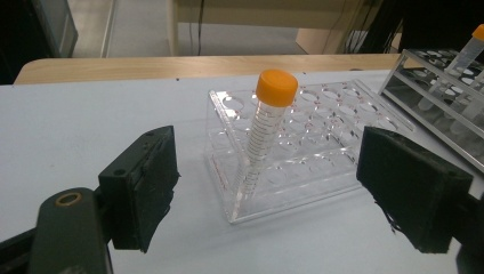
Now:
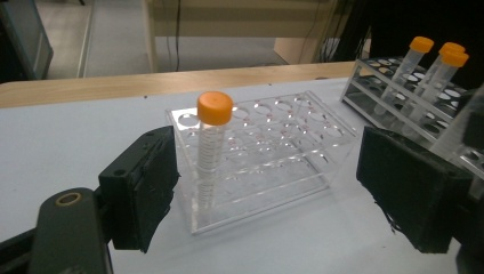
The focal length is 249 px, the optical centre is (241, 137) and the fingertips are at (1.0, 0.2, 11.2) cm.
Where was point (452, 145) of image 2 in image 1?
out of view
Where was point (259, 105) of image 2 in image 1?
[304, 92]
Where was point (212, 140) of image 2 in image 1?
[270, 124]
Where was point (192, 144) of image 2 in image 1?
[239, 128]
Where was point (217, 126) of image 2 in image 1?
[278, 107]
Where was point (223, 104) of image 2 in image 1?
[288, 83]
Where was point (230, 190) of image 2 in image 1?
[274, 180]
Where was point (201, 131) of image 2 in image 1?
[257, 113]
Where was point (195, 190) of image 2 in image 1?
[242, 177]
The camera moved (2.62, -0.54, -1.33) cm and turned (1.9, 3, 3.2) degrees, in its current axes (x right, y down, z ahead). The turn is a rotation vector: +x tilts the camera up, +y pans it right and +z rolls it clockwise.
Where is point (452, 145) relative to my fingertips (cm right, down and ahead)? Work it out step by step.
In image 1: out of view, so can't triangulate
Depth by eye ≈ 14.8 cm
Right of the camera ≈ 12.7 cm
Down from the camera ≈ 0.5 cm
Offset = (right, down, depth) − fingertips = (12.7, 0.5, 14.8) − (1.0, 0.2, 11.2) = (11.7, 0.3, 3.6) cm
Would closing now pinch that exact spot? no
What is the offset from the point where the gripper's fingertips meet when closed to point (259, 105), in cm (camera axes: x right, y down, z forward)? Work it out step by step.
In image 1: (304, 92)
Lens distortion: small
Without the rotation = (304, 92) rotated by (-1.9, -3, -3.2) degrees = (288, 98)
Shift in x = 288 − 259 = 29 px
Pixels from centre = 288 − 241 = 47 px
Depth = (focal length × move right − pixels from centre × move ahead) / shift = (249 × 2.62 − 47 × (-1.33)) / 29 = (652.38 − (-62.51)) / 29 = 714.89 / 29 = 24.7 cm
Right of the camera = (x − centre x) × depth / focal length = (259 − 241) × 24.7 / 249 = 1.8 cm
Down from the camera = (y − centre y) × depth / focal length = (105 − 137) × 24.7 / 249 = -3.2 cm
Offset = (right, down, depth) − fingertips = (1.8, -3.2, 24.7) − (1.0, 0.2, 11.2) = (0.8, -3.4, 13.5) cm
Would closing now pinch that exact spot? no
